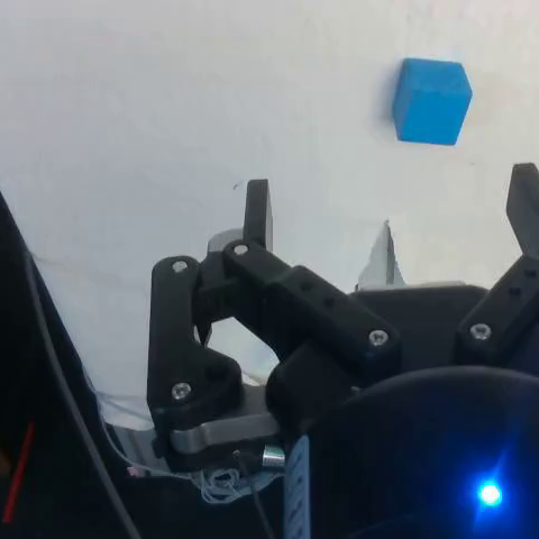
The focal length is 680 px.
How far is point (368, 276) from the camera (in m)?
0.75
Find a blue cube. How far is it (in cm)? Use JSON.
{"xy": [432, 98], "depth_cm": 53.6}
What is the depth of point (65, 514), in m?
1.13
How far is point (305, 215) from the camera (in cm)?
68.5
